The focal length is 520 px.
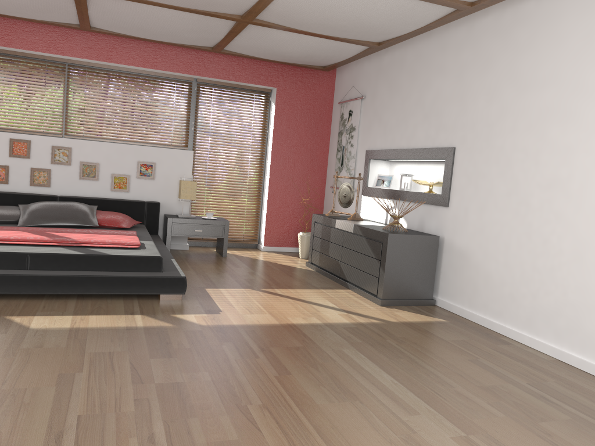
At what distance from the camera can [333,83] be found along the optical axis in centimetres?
680

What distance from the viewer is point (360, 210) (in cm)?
594

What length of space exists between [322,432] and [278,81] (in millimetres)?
5212

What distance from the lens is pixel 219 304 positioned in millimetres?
3872

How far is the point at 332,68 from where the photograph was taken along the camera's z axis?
6.32 m

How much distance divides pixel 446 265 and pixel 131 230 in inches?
123

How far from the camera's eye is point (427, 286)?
4.43 m

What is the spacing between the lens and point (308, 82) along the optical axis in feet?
21.9

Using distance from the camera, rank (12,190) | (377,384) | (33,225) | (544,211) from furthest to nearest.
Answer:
(12,190) > (33,225) > (544,211) > (377,384)

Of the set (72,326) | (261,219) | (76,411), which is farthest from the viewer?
(261,219)

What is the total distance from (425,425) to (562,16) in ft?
9.17

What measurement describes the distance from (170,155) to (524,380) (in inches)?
180

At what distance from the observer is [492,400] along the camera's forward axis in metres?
2.53

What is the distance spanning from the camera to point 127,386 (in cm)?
232

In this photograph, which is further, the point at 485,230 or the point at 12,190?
the point at 12,190

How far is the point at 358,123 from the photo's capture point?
606 cm

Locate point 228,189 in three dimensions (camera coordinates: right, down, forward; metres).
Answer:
(-0.89, -0.44, 6.66)

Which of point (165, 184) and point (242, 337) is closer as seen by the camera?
point (242, 337)

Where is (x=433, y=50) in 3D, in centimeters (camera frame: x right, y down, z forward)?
(125, -159, 475)

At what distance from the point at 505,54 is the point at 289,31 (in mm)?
1986

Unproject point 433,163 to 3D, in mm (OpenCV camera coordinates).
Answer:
(1342, -586, 5074)

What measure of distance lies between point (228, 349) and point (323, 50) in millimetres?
3590
